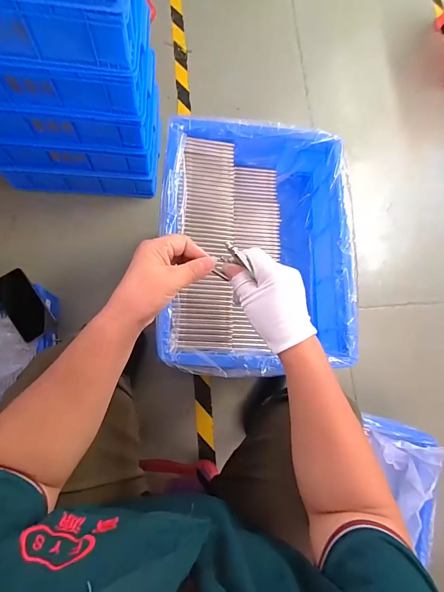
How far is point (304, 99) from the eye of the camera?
110.3 cm

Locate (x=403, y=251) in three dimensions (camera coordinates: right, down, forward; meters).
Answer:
(0.586, -0.143, 1.032)

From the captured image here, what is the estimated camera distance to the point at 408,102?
1.17 m

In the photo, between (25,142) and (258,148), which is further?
(25,142)

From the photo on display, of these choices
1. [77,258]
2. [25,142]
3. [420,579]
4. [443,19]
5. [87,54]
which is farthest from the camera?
[443,19]

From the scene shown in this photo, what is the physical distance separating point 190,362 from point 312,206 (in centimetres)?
40.0

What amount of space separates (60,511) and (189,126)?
54.4cm

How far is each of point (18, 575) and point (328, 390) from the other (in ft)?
0.94

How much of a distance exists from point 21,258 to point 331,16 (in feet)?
4.64

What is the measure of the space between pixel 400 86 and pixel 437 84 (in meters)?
0.12

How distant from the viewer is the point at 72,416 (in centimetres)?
31.7

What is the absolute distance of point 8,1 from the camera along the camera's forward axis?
446 mm

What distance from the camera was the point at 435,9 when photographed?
45.64 inches

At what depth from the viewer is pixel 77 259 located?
2.876 ft

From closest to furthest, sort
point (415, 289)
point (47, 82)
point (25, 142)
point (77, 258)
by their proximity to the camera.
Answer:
point (47, 82)
point (25, 142)
point (77, 258)
point (415, 289)

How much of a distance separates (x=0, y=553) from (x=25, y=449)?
0.369 ft

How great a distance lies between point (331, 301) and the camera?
0.55m

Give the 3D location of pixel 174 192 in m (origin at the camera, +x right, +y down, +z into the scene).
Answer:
(-0.074, -0.162, 0.501)

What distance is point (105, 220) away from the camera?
903mm

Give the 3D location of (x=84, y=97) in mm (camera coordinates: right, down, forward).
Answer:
(-262, -377, 608)

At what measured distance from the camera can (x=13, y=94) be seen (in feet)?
1.97

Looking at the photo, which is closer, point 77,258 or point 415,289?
point 77,258

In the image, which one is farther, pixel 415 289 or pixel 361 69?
pixel 361 69
